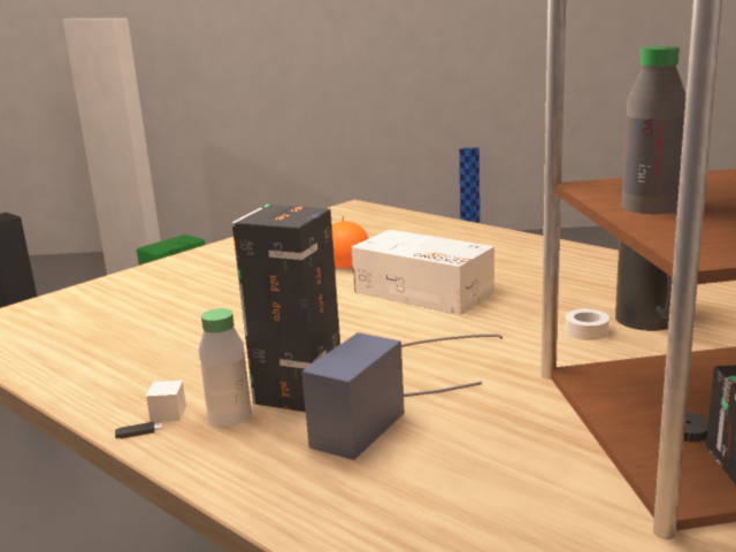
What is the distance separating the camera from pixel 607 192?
750 mm

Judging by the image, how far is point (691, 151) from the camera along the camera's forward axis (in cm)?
50.8

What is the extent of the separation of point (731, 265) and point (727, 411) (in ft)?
0.532

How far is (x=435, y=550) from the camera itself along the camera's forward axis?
61.4 cm

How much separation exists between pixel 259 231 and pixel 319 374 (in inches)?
5.86

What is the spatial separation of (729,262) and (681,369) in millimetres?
82

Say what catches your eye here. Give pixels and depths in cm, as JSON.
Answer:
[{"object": "plug", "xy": [137, 430], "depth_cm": 80.2}, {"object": "bottle", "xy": [223, 369], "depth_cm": 78.9}, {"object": "block", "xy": [166, 401], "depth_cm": 82.0}]

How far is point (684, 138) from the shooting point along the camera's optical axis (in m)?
0.510

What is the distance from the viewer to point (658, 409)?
2.517ft

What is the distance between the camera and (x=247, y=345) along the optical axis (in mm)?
825

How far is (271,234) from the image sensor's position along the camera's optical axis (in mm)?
770

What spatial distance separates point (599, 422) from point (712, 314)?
333 mm

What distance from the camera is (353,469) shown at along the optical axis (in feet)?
2.374

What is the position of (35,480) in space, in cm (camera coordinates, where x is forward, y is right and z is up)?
(207.2, -82.1, -50.4)

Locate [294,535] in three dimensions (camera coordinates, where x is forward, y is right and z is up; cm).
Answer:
(64.3, -5.7, -20.2)
